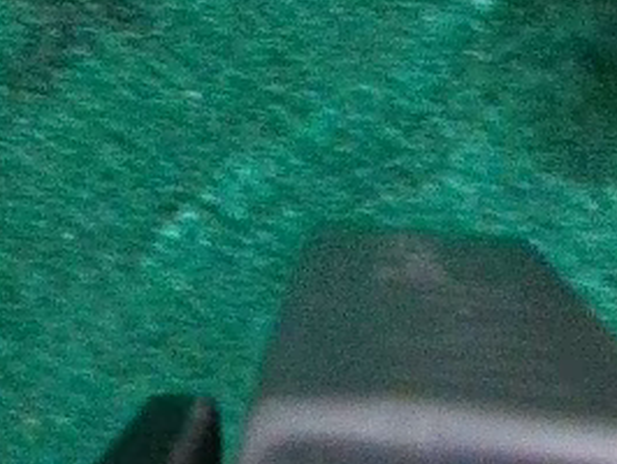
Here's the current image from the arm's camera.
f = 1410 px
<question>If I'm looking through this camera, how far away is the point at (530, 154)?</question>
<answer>Roughly 30.1 centimeters.</answer>
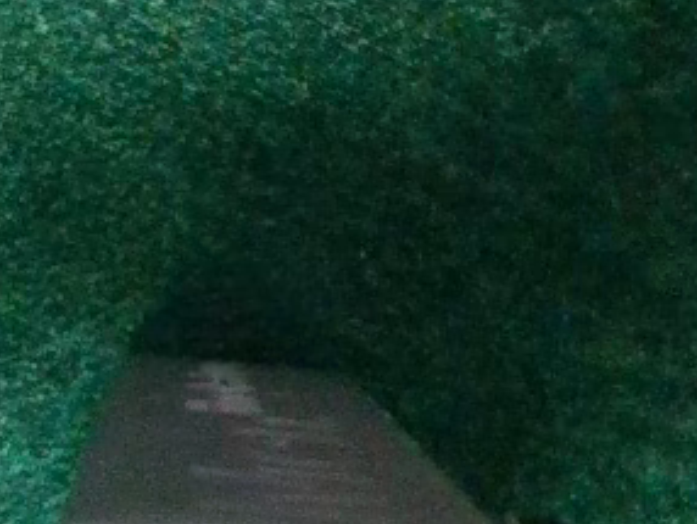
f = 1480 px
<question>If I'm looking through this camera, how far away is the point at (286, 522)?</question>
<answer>Roughly 10.3 centimeters.</answer>
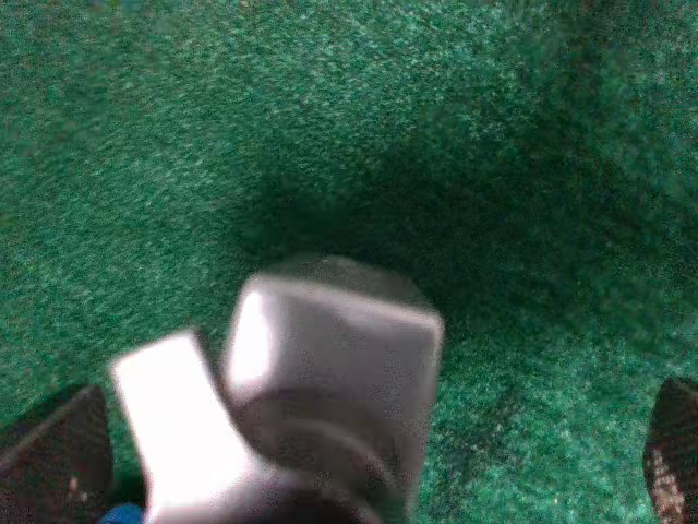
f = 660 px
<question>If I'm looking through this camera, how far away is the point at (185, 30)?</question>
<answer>Roughly 20.4 centimeters.</answer>
